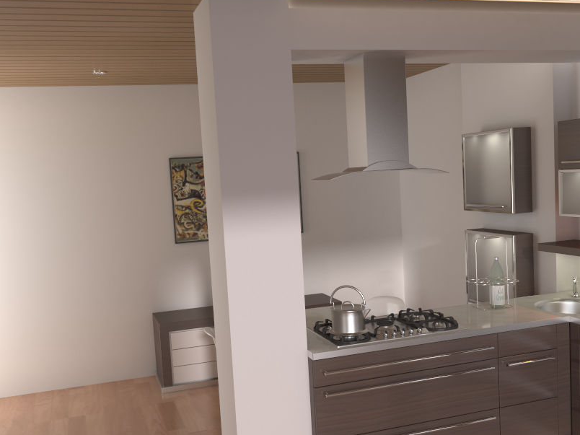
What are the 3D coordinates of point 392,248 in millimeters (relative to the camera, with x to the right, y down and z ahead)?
(1076, 326, 6719)

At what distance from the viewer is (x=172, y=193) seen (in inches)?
234

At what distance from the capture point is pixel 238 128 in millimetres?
3130

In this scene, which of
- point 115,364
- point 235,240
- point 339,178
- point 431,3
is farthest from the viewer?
point 339,178

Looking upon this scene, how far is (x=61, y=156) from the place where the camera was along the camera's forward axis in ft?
18.5

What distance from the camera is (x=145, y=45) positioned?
4.17 meters

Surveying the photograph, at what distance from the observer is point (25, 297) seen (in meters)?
5.59

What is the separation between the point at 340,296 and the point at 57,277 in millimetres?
2763

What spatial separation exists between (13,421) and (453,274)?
12.9ft

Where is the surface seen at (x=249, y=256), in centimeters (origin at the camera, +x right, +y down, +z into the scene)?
(-20, 19, 318)

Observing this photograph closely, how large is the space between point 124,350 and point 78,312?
0.56 m

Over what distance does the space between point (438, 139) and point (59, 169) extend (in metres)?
3.44

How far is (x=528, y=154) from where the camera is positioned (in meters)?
4.54

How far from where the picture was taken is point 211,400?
5.22 meters

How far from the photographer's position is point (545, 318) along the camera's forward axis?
3.70 meters

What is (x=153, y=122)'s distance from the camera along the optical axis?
19.3ft

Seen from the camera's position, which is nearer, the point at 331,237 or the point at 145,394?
the point at 145,394

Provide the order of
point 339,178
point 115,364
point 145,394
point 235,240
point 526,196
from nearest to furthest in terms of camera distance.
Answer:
point 235,240 < point 526,196 < point 145,394 < point 115,364 < point 339,178

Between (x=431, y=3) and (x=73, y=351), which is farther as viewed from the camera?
(x=73, y=351)

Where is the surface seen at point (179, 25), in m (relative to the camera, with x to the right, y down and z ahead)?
(-0.64, -1.10, 3.69)

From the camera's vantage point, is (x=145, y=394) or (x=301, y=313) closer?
(x=301, y=313)

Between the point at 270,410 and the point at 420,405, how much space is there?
83 centimetres

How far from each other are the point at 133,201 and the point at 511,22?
3.61 metres
